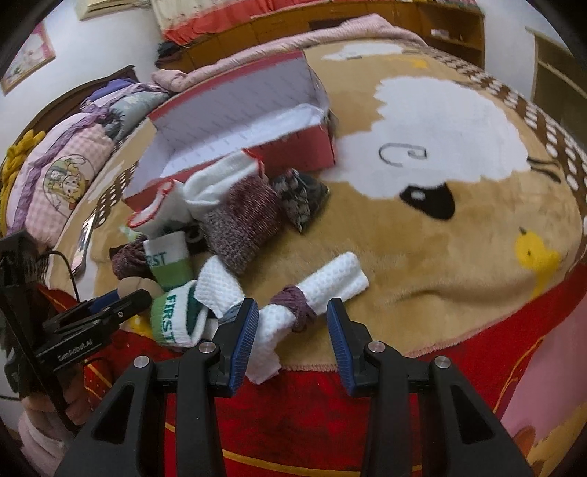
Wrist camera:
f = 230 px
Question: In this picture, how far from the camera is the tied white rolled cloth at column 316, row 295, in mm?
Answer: Approx. 136 mm

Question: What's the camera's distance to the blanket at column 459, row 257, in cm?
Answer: Approx. 13.8 cm

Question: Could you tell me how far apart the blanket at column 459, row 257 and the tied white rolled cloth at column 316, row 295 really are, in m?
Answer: Approx. 0.114 m

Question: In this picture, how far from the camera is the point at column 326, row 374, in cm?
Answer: Approx. 13.7 cm

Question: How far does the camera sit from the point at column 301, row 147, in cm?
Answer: Approx. 19.3 cm

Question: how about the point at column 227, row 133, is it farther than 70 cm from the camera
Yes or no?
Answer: No

